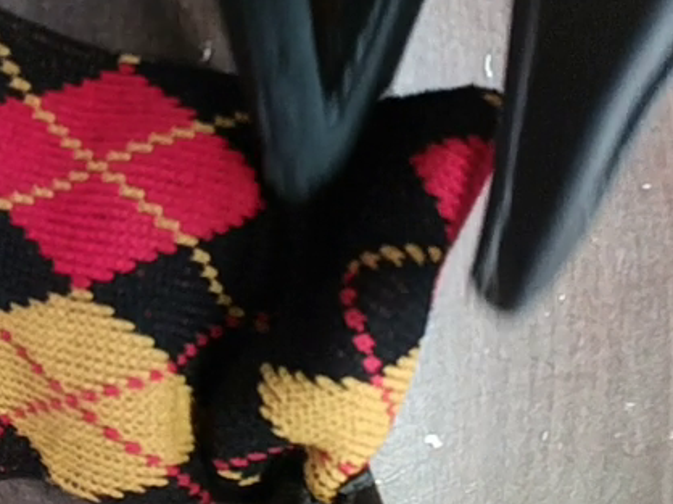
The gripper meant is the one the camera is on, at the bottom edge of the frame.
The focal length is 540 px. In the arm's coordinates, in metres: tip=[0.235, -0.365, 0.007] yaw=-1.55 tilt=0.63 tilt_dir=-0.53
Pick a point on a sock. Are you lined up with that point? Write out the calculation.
Sock: at (97, 176)
Spot straight below the gripper: (316, 471)
Offset right in the image ~ -0.040 m
Offset up in the image ~ 0.055 m
Image right, in the arm's axes = (cos(yaw), sin(yaw)) = (cos(-1.55), sin(-1.55)) = (0.021, -1.000)
Image up, in the arm's axes = (-sin(yaw), cos(yaw)) = (1.000, 0.021)
Move = offset right * image right + offset up * image up = -0.040 * (0.021, -1.000) + 0.055 * (1.000, 0.021) = (0.054, 0.041) m
Goal = tip + move = (0.235, -0.365) + (0.054, 0.041) = (0.289, -0.324) m
Length of the move = sqrt(0.054**2 + 0.041**2) = 0.068 m
Lined up (within 0.02 m)? 0.068 >= 0.02, so no
